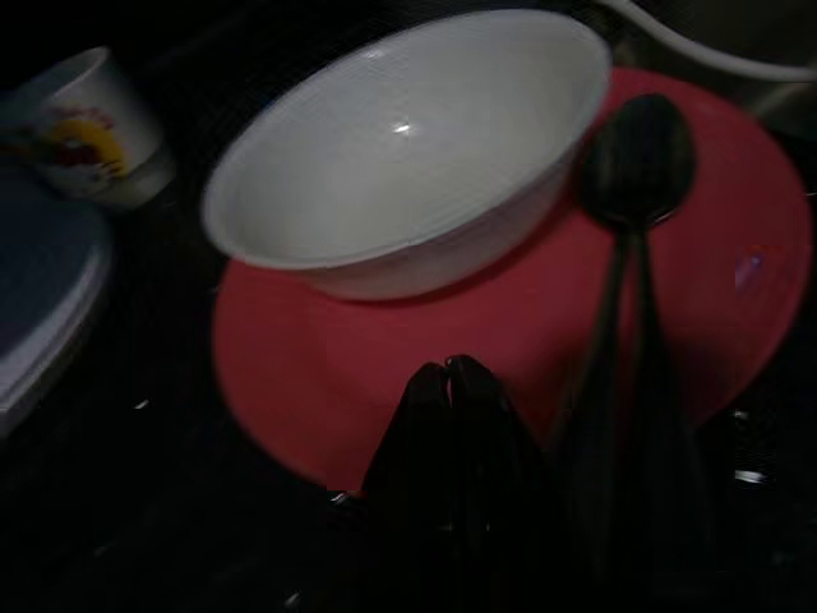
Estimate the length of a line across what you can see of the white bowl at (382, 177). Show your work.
Physical span ≈ 13.9 cm
Edges: (228, 254), (609, 64)
Span in the image = √((609 − 228)² + (254 − 64)²) = 426 px
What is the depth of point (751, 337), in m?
0.140
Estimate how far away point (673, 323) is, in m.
0.155
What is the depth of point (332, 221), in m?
0.230
